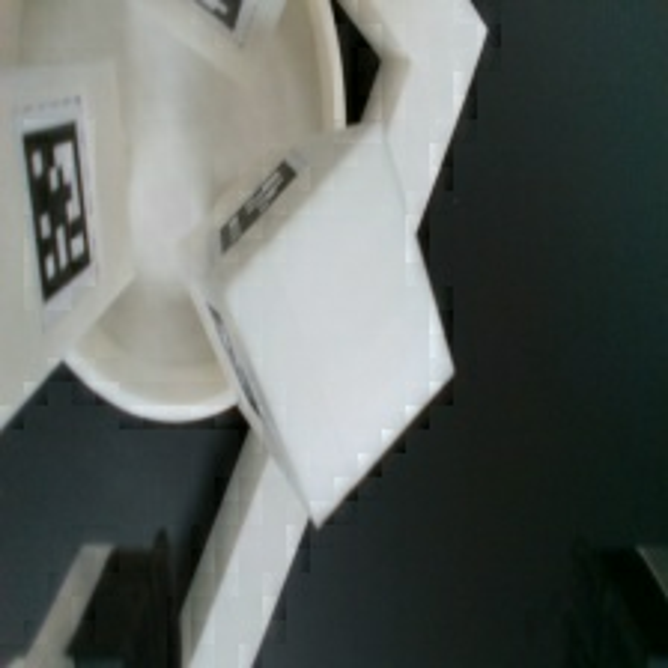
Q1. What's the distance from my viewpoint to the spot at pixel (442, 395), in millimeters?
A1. 212 millimeters

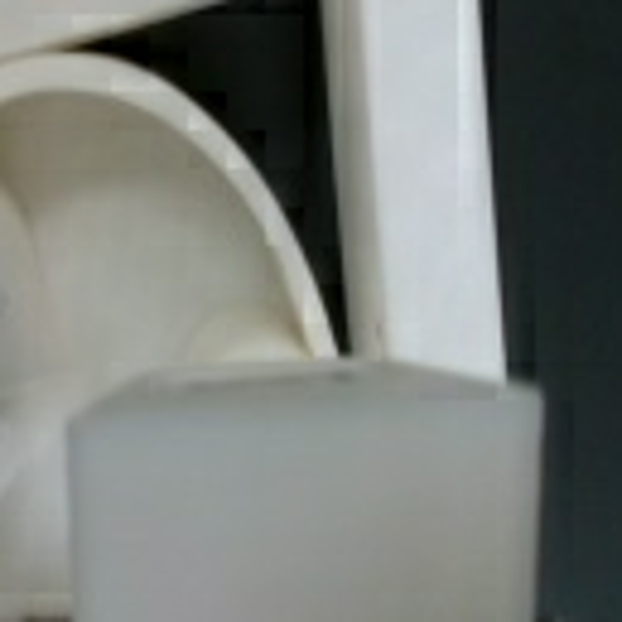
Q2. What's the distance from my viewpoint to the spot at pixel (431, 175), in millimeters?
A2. 134 millimeters

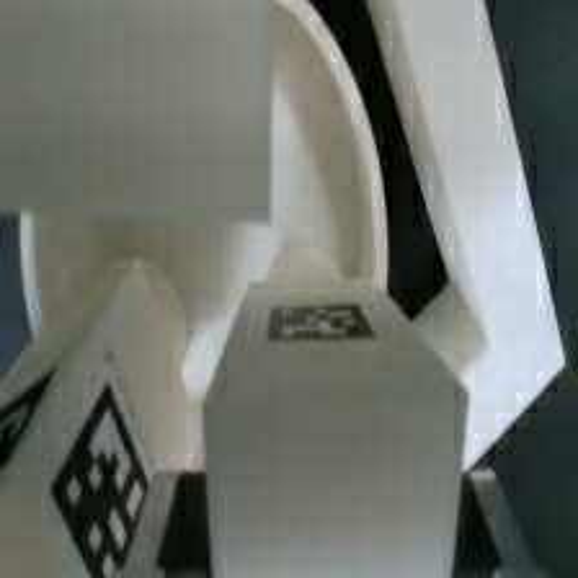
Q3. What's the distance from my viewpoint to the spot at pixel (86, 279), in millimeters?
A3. 129 millimeters

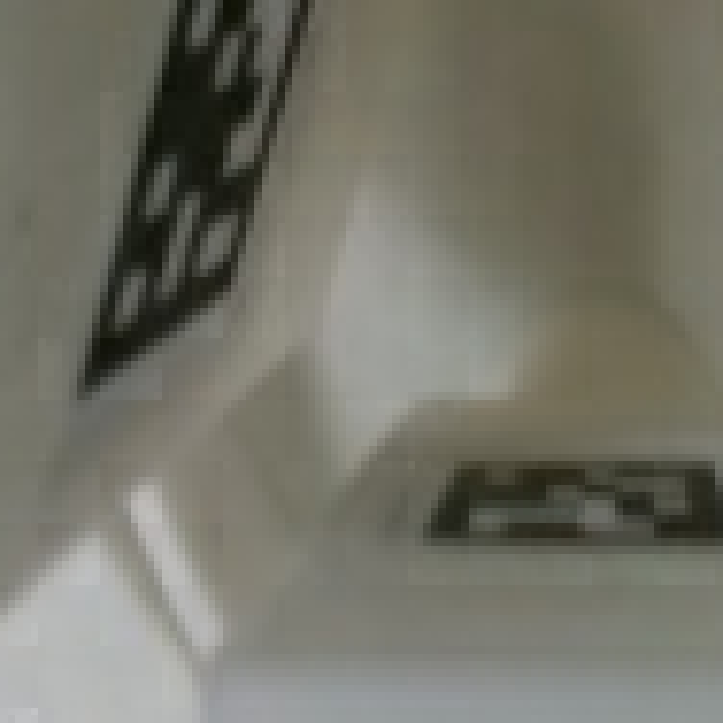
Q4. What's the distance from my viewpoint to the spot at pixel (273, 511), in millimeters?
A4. 148 millimeters

